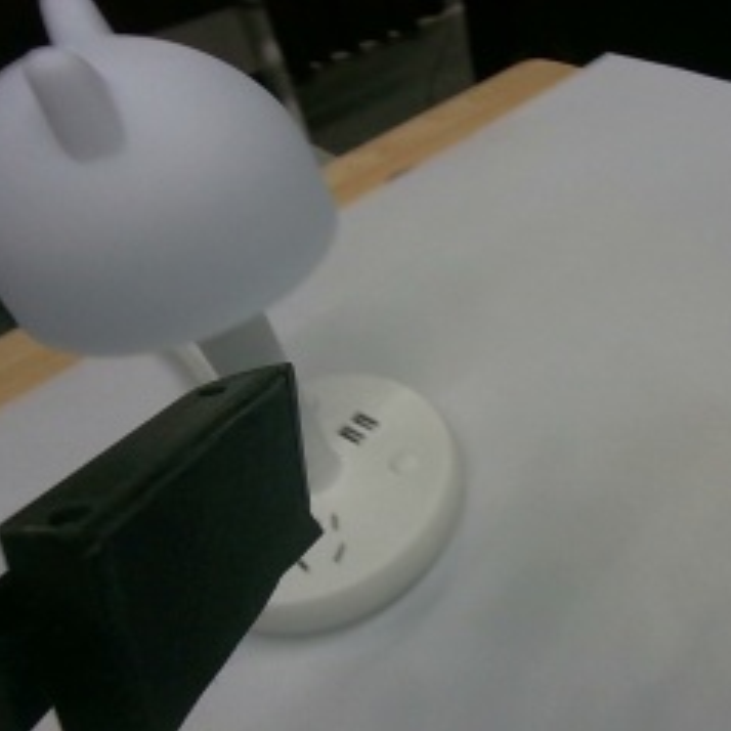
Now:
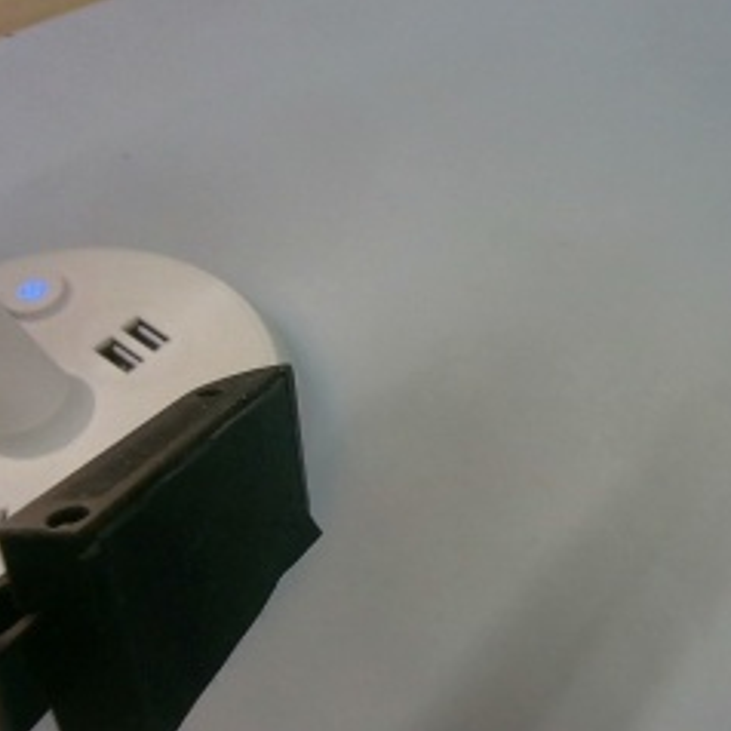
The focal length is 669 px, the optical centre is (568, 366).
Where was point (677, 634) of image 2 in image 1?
[728, 601]
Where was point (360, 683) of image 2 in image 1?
[510, 638]
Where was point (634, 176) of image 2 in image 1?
[677, 293]
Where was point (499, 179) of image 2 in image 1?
[579, 307]
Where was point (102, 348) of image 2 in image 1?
[342, 432]
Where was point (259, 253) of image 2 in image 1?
[421, 373]
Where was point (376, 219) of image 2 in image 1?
[496, 343]
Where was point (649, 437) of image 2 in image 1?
[700, 471]
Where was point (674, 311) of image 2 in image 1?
[713, 384]
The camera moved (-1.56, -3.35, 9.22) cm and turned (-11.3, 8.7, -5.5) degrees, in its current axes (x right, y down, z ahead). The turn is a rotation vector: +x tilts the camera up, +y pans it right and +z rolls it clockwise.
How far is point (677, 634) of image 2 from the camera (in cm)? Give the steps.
Same point in image 1: (728, 601)
Lens distortion: small
With the camera's turn undone = (728, 601) rotated by (11.3, -8.7, 5.5) degrees = (603, 466)
Parallax in y = 466 − 634 = -168 px
Pixels from centre = 466 − 366 = 100 px
Depth = (focal length × move down − pixels from centre × move ahead) ÷ parallax = (669 × (-3.35) − 100 × 9.22) ÷ (-168) = (-2241.15 − 922) ÷ (-168) = -3163.15 ÷ (-168) = 18.8 cm
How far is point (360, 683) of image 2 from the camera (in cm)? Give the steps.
Same point in image 1: (510, 638)
Lens distortion: small
With the camera's turn undone = (510, 638) rotated by (11.3, -8.7, 5.5) degrees = (393, 488)
Parallax in y = 488 − 683 = -195 px
Pixels from centre = 488 − 366 = 122 px
Depth = (focal length × move down − pixels from centre × move ahead) ÷ parallax = (669 × (-3.35) − 122 × 9.22) ÷ (-195) = (-2241.15 − 1124.84) ÷ (-195) = -3365.99 ÷ (-195) = 17.3 cm
